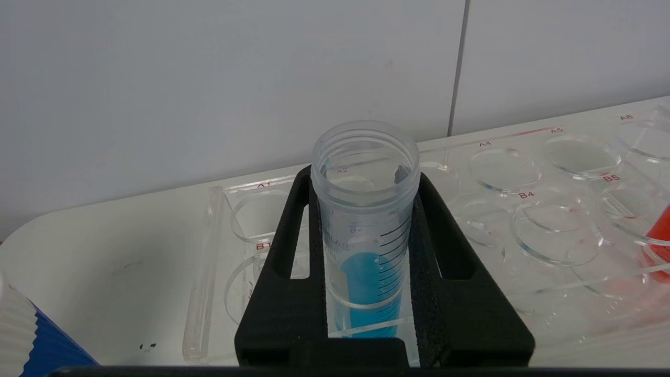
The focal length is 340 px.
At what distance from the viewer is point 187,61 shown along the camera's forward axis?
0.228 metres

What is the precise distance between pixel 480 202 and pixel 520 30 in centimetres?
13.5

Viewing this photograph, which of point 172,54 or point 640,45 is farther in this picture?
point 640,45

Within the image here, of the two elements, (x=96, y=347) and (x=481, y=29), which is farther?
(x=481, y=29)

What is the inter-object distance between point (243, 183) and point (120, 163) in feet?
0.326

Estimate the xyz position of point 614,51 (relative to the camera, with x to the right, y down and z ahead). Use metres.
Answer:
(0.235, -0.112, 0.278)

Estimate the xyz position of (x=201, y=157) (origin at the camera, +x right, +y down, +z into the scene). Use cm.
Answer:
(-10.9, -2.4, 28.2)

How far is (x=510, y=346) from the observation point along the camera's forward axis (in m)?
0.061

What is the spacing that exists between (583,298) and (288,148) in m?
0.225

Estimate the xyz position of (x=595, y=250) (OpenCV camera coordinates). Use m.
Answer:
(0.156, 0.038, 0.198)

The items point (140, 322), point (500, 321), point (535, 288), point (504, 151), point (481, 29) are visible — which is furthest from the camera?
point (504, 151)

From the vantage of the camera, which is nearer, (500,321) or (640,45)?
(500,321)

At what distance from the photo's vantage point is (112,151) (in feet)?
0.870

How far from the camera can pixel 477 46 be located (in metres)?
0.254

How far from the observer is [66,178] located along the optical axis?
0.276m

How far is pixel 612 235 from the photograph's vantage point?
20.7 cm

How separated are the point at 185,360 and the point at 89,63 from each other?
7.75 inches

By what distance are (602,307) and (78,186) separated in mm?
376

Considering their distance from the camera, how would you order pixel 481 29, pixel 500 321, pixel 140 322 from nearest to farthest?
1. pixel 500 321
2. pixel 140 322
3. pixel 481 29

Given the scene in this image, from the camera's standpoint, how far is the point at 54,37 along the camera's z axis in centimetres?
20.7

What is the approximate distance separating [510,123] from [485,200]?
12.0 cm

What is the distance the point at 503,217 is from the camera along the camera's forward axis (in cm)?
22.3

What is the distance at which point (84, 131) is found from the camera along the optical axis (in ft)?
0.822
